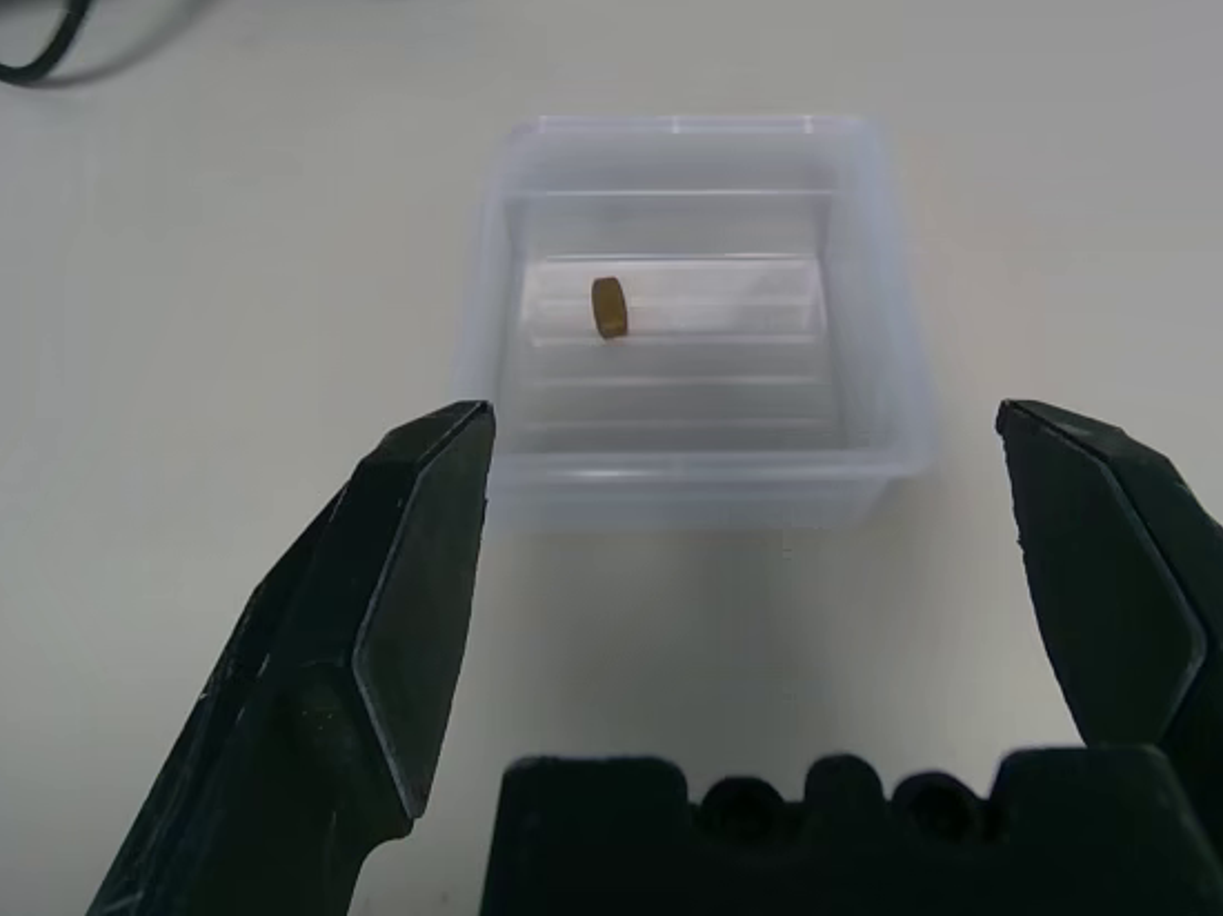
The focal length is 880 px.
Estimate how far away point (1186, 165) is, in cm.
28.2
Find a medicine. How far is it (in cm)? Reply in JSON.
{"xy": [608, 299], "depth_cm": 24.6}
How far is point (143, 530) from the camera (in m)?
0.220
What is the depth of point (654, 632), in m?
0.206
